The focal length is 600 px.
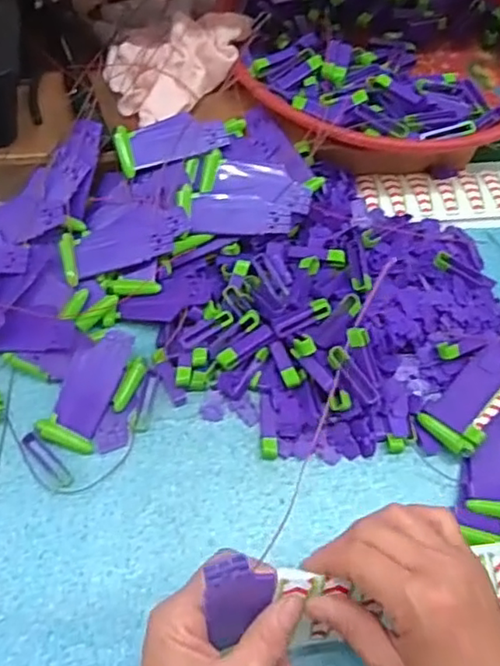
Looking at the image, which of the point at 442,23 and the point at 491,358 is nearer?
the point at 491,358

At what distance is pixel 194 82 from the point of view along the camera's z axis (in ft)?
1.62

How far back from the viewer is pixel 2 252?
46.0 cm

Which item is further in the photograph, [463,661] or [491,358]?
[491,358]

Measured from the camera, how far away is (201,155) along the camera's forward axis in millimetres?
481

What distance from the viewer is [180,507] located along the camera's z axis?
0.43 m

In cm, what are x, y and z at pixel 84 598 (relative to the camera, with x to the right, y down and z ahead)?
(-10.6, 16.6, 40.2)

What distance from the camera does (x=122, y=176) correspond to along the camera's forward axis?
19.28 inches

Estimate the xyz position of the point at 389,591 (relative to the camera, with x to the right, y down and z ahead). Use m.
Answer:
(0.067, 0.124, 0.315)

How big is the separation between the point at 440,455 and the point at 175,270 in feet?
0.80

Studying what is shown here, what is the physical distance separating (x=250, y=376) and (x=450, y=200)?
10.03 inches

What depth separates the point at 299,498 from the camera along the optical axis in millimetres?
442

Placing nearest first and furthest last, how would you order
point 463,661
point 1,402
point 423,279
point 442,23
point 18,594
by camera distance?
point 463,661, point 18,594, point 1,402, point 423,279, point 442,23

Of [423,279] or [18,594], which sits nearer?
[18,594]

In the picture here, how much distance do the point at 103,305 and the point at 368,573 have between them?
0.27 m

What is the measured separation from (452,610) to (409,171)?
374 mm

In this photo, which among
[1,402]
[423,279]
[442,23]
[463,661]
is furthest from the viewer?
[442,23]

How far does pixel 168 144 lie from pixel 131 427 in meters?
0.23

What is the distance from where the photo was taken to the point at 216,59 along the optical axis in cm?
49.8

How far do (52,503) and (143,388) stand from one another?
98mm

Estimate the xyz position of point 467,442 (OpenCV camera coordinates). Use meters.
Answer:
(0.154, 0.076, 0.449)

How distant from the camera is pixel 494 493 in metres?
0.44

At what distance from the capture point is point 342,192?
20.12 inches
